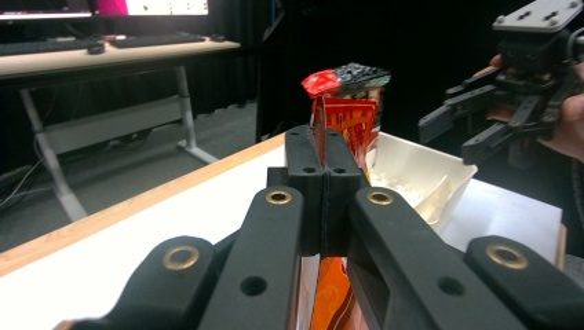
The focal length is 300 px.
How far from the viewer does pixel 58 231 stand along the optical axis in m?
0.446

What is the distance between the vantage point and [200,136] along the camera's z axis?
7.354 ft

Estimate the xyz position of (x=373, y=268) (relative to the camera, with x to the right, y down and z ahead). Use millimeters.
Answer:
(20, 25, 72)

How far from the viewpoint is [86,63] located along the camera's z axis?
39.94 inches

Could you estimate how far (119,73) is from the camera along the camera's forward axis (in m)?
1.061

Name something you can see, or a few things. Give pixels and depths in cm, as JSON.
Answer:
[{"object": "keyboard", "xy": [42, 46], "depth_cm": 119.3}, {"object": "long desk", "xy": [117, 52], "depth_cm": 121.3}]

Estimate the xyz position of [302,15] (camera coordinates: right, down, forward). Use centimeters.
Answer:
(5.0, -71.1, 141.5)

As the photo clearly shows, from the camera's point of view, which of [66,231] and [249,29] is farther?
[249,29]

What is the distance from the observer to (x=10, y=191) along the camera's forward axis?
1.558 m

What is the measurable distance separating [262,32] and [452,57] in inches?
77.13

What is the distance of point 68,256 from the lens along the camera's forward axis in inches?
15.25

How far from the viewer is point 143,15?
156.7cm

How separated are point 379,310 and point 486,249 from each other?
26 mm

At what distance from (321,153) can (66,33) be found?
5.799 feet

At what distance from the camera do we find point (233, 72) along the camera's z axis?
2.628 m

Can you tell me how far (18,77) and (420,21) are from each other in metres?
1.304

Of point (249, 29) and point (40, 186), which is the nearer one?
point (40, 186)

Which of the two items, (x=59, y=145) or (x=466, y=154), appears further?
(x=59, y=145)
